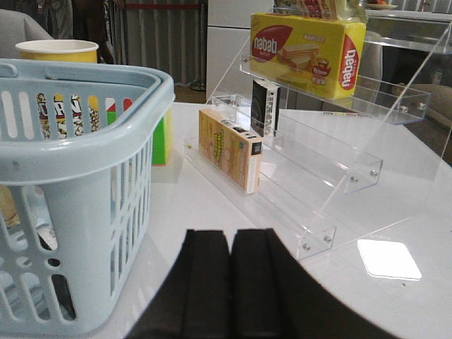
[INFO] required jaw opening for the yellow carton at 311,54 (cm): 9.1
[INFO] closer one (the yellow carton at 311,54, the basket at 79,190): basket
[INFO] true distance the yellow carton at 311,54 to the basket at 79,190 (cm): 35.9
